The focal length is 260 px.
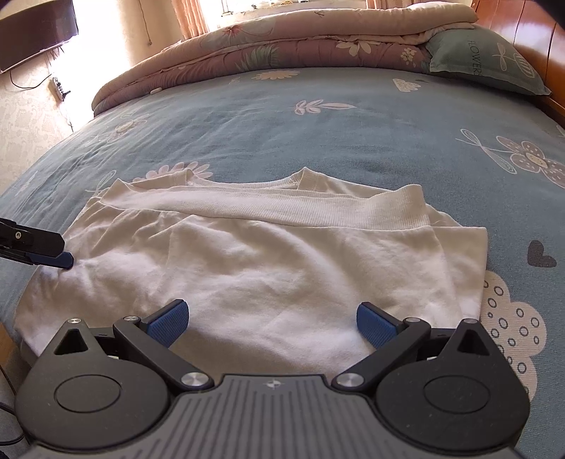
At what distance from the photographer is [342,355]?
0.418ft

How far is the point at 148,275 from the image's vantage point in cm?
19.1

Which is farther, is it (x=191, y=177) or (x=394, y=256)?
(x=191, y=177)

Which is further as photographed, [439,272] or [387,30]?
[387,30]

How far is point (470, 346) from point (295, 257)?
0.129 m

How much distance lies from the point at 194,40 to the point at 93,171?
0.786m

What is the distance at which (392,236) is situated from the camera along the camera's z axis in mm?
182

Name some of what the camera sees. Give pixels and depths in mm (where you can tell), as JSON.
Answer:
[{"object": "dark TV", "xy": [35, 35]}, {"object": "bedspread", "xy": [318, 141], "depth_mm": 332}, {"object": "grey-green pillow", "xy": [484, 64]}, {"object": "folded pink quilt", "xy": [283, 46], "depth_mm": 741}]

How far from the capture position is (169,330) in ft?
0.354

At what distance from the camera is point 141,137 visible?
498mm

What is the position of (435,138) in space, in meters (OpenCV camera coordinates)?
(0.231, -0.148, 0.303)

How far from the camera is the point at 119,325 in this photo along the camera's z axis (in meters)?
0.077

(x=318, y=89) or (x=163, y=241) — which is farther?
(x=318, y=89)

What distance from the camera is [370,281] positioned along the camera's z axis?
0.160m

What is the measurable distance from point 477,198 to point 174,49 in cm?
120.8

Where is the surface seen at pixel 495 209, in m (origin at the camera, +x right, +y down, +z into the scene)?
(0.227, -0.034, 0.196)

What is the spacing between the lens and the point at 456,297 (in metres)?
0.138

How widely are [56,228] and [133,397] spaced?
0.419 meters
